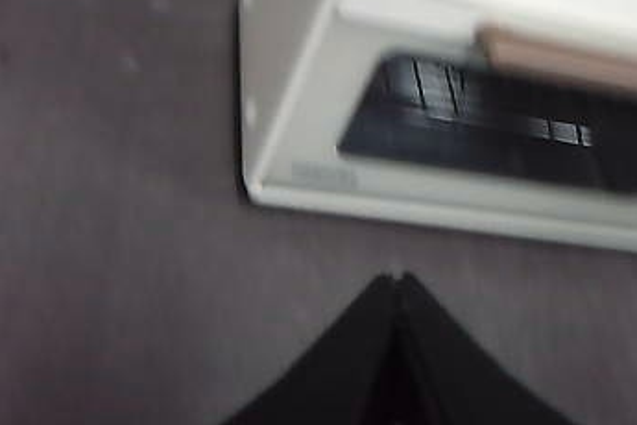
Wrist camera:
How far forward of the tool tip is the beige handle at (514, 52), along the tool axis (centimetres)? No need to be exact.
Answer: 29 cm
In the left-right direction, how far is the beige handle at (514, 52) from the fingers (centimetres)? No need to be exact.
Answer: 6 cm right
